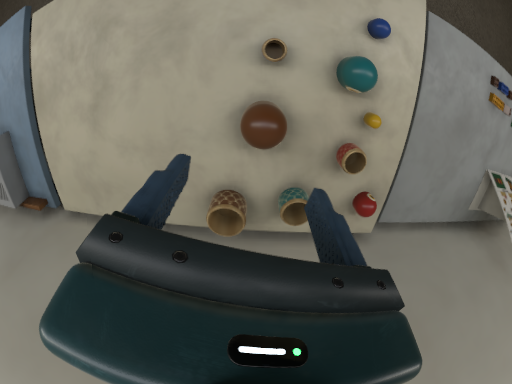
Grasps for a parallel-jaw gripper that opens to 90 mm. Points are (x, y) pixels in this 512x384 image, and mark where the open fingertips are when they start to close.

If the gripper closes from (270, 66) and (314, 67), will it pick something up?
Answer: No

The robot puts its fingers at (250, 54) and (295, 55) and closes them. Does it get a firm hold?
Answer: Yes

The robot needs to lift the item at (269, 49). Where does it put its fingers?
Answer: [[258, 41], [288, 61]]

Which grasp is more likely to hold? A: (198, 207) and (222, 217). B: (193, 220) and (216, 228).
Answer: A

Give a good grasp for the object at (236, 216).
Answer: [[208, 202], [248, 212]]

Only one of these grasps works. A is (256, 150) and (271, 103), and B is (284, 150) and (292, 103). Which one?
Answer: A

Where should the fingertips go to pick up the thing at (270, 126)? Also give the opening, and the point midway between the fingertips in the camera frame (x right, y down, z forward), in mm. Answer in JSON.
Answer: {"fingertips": [[238, 129], [288, 124]], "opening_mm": 90, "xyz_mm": [13, -115, 368]}

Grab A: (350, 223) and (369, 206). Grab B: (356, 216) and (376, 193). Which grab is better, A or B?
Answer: B

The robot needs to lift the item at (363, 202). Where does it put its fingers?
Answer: [[350, 211], [378, 196]]

